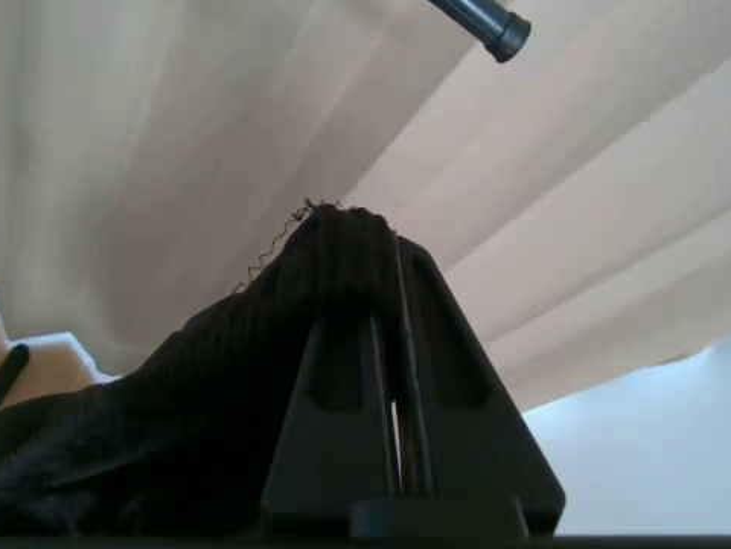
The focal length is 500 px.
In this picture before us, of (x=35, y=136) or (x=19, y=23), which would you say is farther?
(x=35, y=136)

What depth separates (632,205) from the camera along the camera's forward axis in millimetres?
604

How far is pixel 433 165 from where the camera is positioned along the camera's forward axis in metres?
0.60

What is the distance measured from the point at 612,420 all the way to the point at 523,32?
2.511ft

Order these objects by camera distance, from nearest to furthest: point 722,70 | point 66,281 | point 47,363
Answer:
1. point 722,70
2. point 66,281
3. point 47,363

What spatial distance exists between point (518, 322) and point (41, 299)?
0.95 m

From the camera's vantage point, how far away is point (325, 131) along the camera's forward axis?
1.955 ft

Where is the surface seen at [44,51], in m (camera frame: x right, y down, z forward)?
(-0.372, -0.259, 0.550)

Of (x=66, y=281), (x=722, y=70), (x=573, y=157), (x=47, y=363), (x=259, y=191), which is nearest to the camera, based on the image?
(x=722, y=70)

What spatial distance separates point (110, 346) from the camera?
3.678ft

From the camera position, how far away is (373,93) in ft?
1.79

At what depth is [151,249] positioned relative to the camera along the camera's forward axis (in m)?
0.81

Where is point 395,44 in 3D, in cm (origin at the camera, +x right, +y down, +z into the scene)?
(2.9, -23.3, 50.4)

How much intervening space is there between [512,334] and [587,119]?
41.2 centimetres

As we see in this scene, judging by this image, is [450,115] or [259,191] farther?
[259,191]

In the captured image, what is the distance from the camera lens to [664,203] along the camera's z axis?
23.53 inches

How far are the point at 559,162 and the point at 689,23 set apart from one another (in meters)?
0.17

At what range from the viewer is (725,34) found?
0.46 meters

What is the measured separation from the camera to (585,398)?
2.988 ft

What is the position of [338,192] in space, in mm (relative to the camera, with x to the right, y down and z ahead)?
(-36, -108, 657)

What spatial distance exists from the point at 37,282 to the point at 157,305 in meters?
0.25

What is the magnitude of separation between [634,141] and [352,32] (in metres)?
0.32

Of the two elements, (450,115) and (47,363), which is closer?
(450,115)
